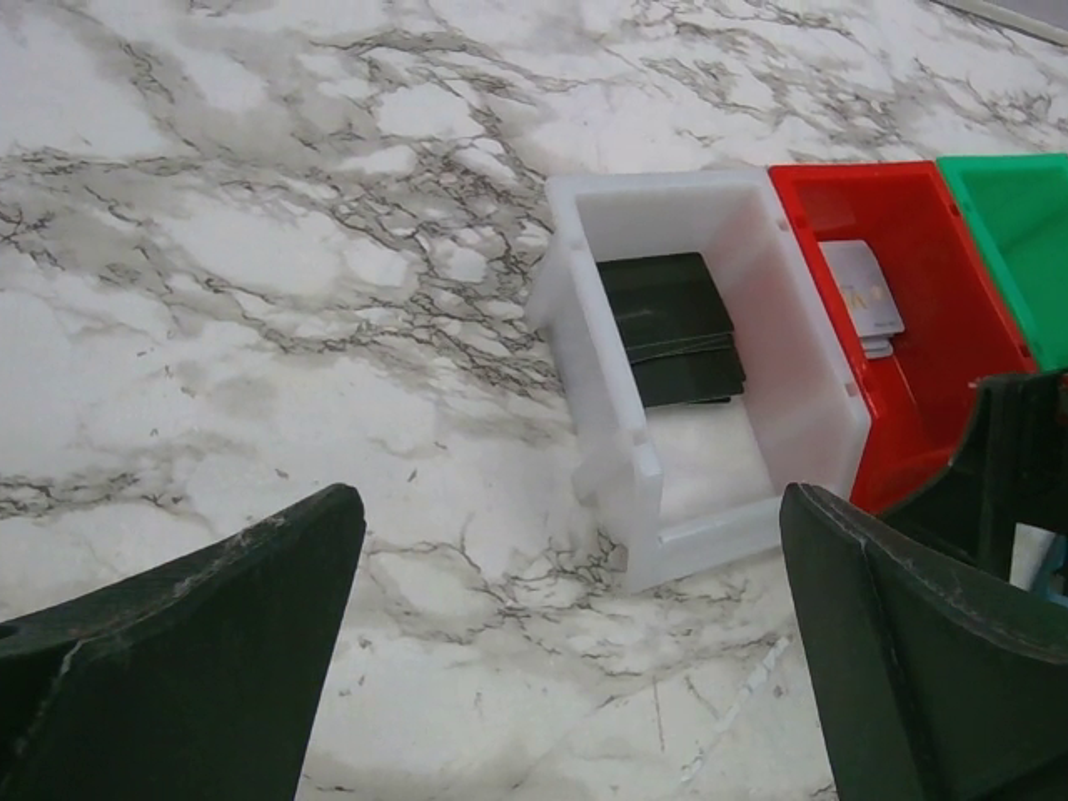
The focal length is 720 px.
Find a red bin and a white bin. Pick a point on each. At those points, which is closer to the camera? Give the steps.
Red bin: pixel (885, 204), depth: about 42.7 cm
White bin: pixel (683, 474), depth: about 37.6 cm
Comparison: 37.6 < 42.7
Answer: white bin
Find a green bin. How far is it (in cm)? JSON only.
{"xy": [1032, 216], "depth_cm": 47.3}
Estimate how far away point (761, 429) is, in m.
0.390
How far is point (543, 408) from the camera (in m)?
0.365
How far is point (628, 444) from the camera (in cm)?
28.7
